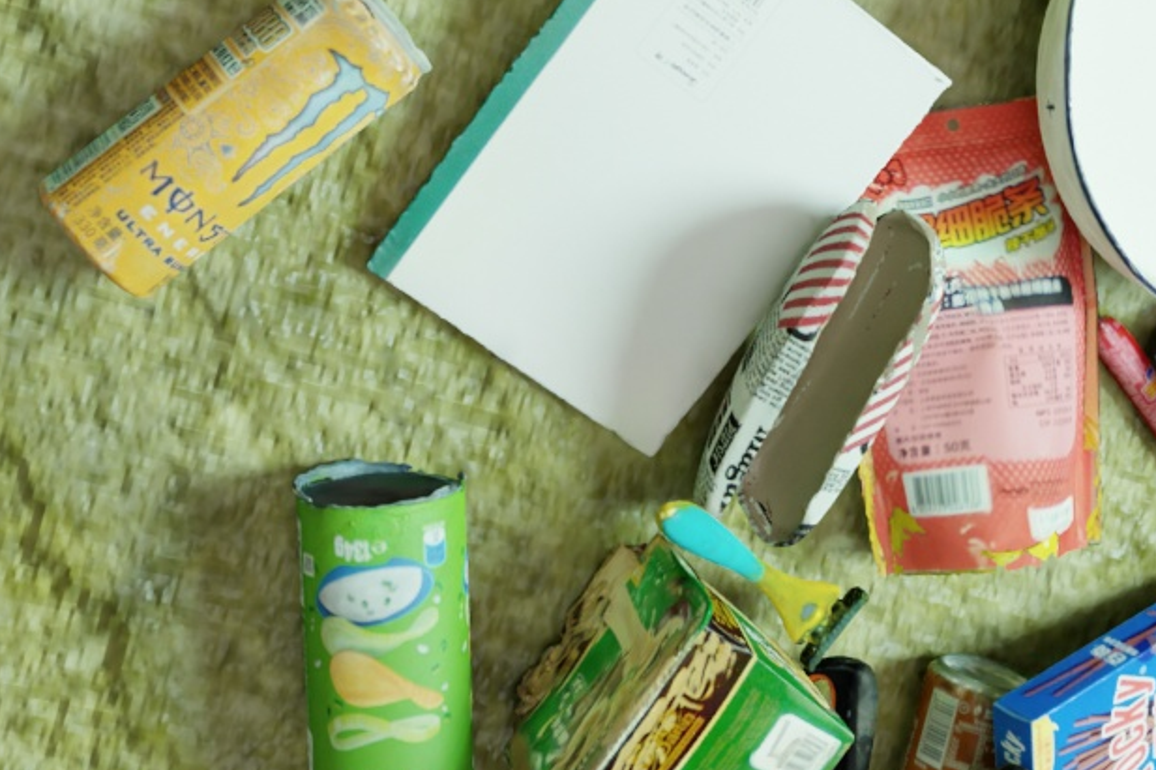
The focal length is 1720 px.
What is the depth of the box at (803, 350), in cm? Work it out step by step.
Edge pixels: (915, 213), (750, 520)
Actual span ≈ 14.6 cm
Span in pixels = √((915 - 750)² + (520 - 213)²) = 349 px
Distance from the camera = focal length · actual span / span in pixels = 1720 · 14.6 / 349 = 72.0 cm
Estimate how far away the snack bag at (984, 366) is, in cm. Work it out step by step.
Edge pixels: (978, 105), (978, 573)
Actual span ≈ 20.9 cm
Span in pixels = 573 - 105 = 468 px
Distance from the camera = focal length · actual span / span in pixels = 1720 · 20.9 / 468 = 76.8 cm
